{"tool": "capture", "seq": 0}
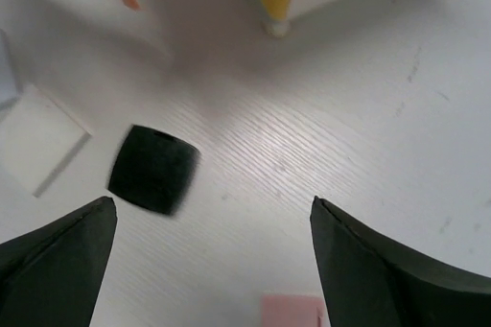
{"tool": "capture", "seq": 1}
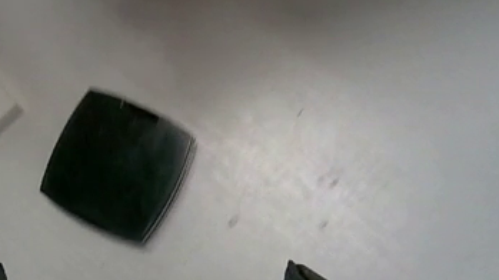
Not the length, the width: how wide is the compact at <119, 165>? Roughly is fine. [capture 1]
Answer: 7 cm
